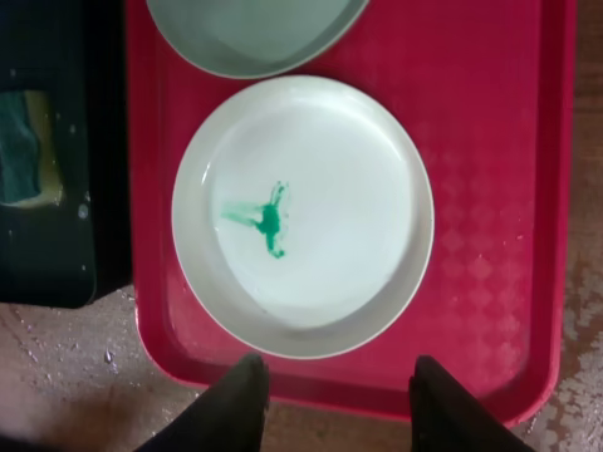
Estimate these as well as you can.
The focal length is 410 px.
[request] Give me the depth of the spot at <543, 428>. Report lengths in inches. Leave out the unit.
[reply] 9.6
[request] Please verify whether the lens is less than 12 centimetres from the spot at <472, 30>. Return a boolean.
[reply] false
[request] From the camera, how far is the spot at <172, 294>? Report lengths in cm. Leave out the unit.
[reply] 34.0
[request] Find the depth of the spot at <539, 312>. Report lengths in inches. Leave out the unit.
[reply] 9.2
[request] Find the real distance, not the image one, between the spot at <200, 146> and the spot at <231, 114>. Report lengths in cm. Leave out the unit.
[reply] 3.3
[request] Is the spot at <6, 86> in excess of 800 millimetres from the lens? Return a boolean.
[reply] false
